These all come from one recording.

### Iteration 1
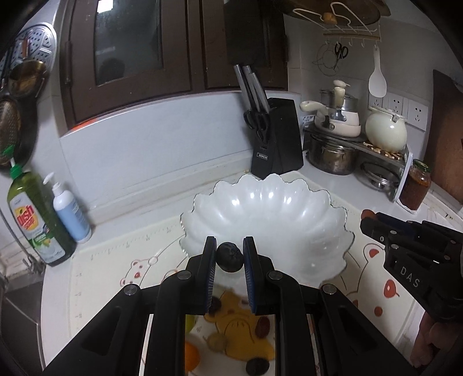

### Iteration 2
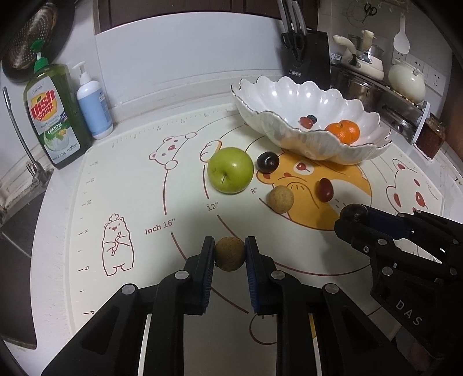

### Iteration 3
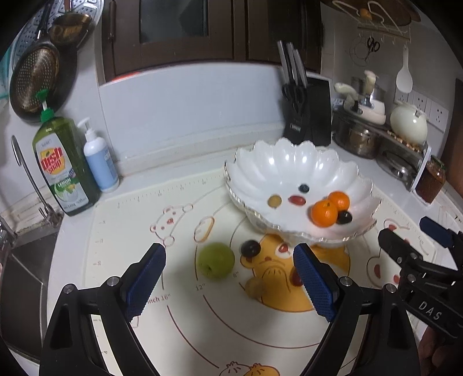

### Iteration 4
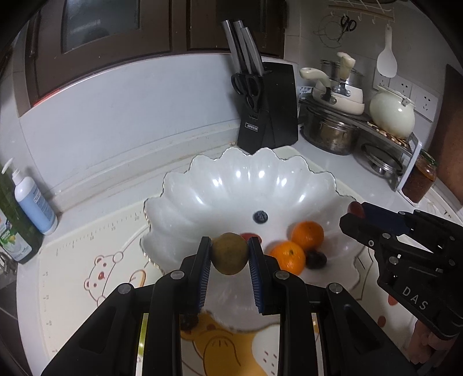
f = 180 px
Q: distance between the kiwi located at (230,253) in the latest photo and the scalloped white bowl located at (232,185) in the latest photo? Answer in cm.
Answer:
20.9
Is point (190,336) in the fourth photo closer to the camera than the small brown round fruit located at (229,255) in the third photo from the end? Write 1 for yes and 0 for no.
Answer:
0
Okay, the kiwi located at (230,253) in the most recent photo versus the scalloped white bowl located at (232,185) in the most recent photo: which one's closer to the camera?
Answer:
kiwi
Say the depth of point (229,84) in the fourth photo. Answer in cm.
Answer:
38.3
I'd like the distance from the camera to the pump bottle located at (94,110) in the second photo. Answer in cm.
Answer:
25.6
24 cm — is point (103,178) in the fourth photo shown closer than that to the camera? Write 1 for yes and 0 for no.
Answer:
0
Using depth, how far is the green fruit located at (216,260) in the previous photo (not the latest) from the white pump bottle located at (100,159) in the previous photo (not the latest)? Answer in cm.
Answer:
33.0
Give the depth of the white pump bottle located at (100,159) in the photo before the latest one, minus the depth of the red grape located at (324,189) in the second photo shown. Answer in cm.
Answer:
12.9
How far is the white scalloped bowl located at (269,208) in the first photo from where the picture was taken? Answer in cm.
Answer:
38.0
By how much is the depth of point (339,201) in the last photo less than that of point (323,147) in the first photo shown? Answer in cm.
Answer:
27.6
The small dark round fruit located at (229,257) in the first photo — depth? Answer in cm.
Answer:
11.2
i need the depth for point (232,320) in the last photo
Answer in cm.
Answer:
12.2
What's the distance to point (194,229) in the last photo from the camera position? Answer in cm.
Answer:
25.4
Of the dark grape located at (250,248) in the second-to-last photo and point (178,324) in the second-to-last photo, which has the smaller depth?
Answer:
point (178,324) in the second-to-last photo
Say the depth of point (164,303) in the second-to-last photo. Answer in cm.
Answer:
18.7
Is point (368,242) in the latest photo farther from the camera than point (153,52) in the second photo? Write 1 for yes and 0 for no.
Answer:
0
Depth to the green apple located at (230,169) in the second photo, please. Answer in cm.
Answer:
16.9
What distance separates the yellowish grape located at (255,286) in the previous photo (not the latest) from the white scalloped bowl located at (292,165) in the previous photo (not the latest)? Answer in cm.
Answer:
29.0
